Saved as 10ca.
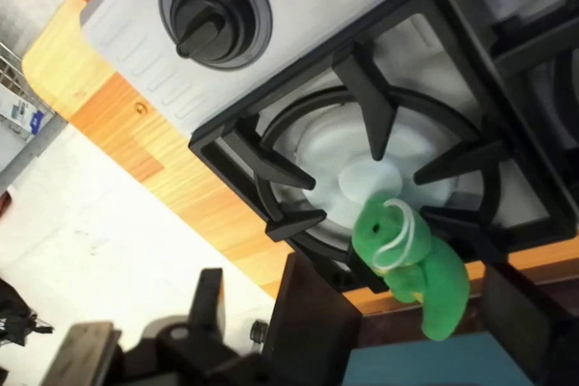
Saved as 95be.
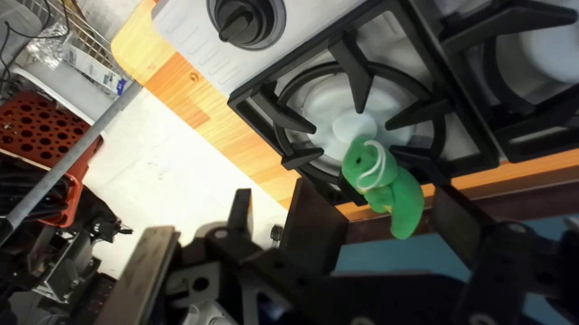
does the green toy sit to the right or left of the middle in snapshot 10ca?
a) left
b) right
b)
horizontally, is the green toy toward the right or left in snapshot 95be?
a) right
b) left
a)
